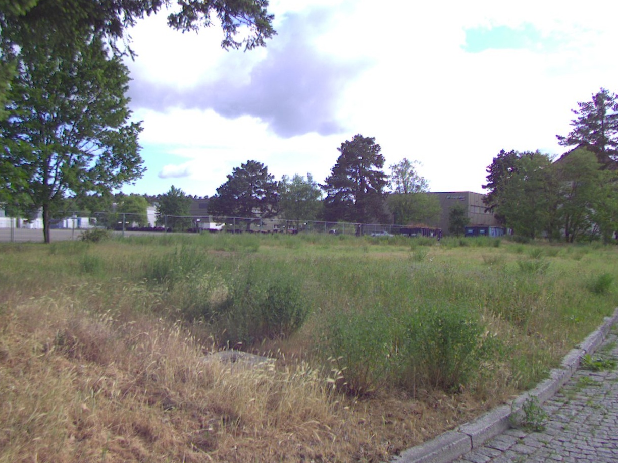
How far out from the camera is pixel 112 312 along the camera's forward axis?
21.8ft

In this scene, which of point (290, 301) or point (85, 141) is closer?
point (290, 301)

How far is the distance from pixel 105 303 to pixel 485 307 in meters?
5.53

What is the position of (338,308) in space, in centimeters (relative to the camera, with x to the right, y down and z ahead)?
(42, 115, 787)

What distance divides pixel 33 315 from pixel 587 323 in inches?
317

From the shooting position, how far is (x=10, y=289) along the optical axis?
7.01 m

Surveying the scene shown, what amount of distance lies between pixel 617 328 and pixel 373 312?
4477mm

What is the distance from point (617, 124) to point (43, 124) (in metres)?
72.2

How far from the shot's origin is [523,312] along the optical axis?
8.02 m

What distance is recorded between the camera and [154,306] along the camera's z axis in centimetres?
710

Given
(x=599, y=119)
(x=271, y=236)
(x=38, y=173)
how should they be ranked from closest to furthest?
(x=38, y=173) → (x=271, y=236) → (x=599, y=119)

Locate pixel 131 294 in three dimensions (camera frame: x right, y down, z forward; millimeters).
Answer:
(-2628, 897, 7144)

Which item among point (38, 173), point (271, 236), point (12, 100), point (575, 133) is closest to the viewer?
point (12, 100)

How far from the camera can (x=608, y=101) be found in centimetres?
7399

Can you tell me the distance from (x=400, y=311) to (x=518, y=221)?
5787 cm

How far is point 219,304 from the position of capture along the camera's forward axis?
6.79m

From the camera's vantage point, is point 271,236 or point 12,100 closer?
point 12,100

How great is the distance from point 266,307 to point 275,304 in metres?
0.14

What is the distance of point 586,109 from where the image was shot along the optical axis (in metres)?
75.8

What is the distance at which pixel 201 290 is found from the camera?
283 inches

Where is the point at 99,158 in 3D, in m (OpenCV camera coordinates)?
(-9.87, -3.31, 22.60)

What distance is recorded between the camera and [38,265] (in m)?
13.4

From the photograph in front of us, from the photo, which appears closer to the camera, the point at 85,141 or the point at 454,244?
the point at 85,141
